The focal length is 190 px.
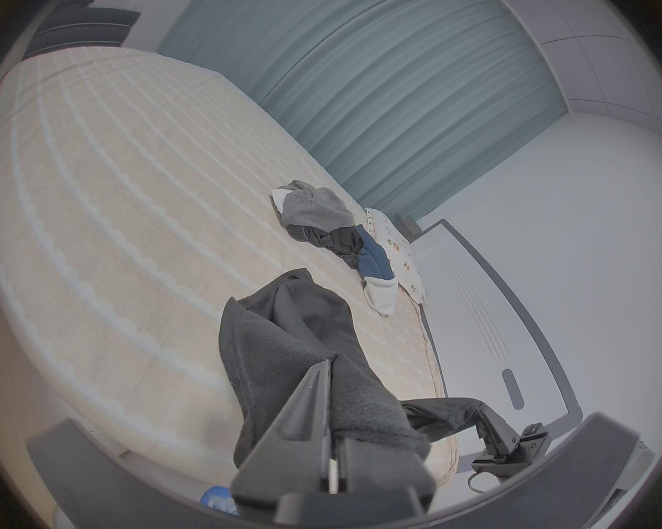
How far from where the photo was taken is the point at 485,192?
3.906ft

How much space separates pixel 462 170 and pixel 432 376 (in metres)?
1.68

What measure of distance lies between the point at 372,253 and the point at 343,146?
1236 mm

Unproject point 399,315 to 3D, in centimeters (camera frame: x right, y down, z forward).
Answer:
(27.0, 20.0, 71.1)

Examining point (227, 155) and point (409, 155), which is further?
point (409, 155)

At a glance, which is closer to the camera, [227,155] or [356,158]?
[227,155]

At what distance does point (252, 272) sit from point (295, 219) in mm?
179

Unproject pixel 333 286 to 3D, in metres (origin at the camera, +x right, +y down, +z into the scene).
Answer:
(0.007, 0.056, 0.471)

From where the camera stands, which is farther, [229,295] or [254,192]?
[254,192]

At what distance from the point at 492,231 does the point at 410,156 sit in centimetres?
89.5

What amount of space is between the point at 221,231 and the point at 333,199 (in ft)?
1.03

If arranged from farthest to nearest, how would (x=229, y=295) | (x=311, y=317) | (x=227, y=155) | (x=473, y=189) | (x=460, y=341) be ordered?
(x=473, y=189) → (x=460, y=341) → (x=227, y=155) → (x=311, y=317) → (x=229, y=295)

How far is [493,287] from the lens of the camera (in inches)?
28.39

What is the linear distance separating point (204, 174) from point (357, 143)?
140.7cm

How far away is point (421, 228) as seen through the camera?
1.56 meters

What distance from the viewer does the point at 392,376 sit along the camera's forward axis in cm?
43.0

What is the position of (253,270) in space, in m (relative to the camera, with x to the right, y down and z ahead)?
(-0.131, 0.009, 0.307)

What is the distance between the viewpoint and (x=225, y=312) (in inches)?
8.78

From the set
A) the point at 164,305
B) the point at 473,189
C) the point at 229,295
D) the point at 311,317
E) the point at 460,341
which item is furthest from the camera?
the point at 473,189

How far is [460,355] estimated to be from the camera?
2.113 ft

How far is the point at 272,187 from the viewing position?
511 mm

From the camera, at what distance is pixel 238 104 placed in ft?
2.42

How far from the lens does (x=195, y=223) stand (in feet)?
0.86
